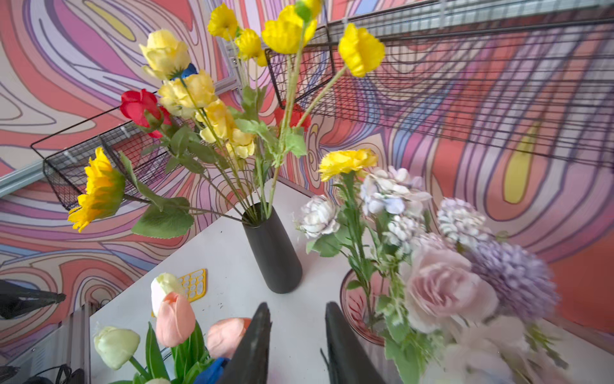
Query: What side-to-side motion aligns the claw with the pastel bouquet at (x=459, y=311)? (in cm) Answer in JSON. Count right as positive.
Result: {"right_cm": 11.9}
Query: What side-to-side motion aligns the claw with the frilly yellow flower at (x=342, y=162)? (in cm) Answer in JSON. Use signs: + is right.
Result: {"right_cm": 5.2}
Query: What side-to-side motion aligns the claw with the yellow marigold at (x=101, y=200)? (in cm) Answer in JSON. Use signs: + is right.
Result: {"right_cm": -23.0}
